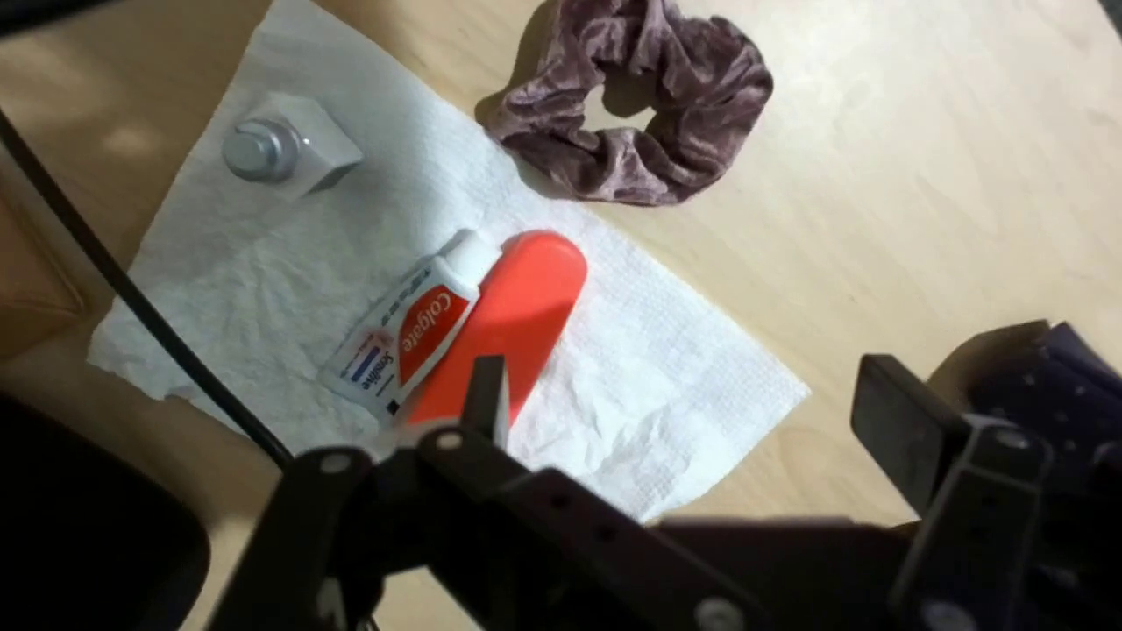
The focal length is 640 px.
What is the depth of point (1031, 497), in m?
0.09
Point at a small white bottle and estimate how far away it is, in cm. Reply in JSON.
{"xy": [290, 152], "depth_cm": 20.5}
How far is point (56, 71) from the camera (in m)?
0.25
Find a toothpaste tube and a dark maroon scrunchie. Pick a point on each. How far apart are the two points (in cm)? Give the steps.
Toothpaste tube: pixel (391, 351), depth ≈ 28.4 cm
Dark maroon scrunchie: pixel (625, 165), depth ≈ 25.9 cm
Offset in the image plane ≈ 12.7 cm
Depth offset = 28.4 - 25.9 = 2.5 cm
Total distance = √(offset in the image plane² + depth offset²) = √(12.7² + 2.5²) = 12.9 cm
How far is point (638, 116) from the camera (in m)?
0.27
